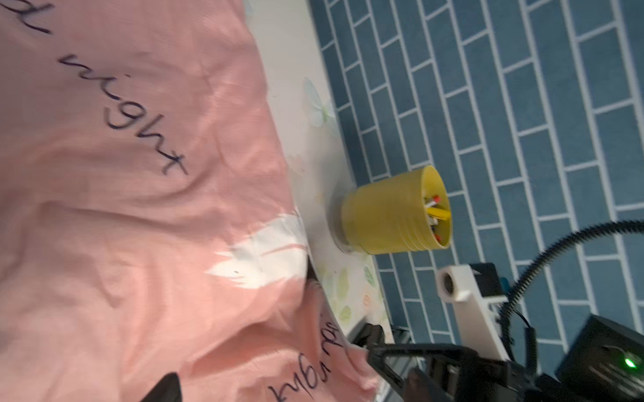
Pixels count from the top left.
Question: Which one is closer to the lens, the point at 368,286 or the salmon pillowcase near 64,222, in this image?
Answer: Between the point at 368,286 and the salmon pillowcase near 64,222, the one closer to the camera is the salmon pillowcase near 64,222.

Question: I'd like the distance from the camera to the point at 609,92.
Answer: The depth of the point at 609,92 is 16.2 in.

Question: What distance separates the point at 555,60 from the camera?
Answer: From the viewpoint of this photo, the point at 555,60 is 17.1 in away.

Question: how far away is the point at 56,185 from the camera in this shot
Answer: The camera is separated from the point at 56,185 by 5.3 in.

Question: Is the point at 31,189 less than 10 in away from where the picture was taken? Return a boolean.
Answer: true

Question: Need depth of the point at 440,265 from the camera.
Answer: In camera coordinates, the point at 440,265 has a depth of 22.9 in.

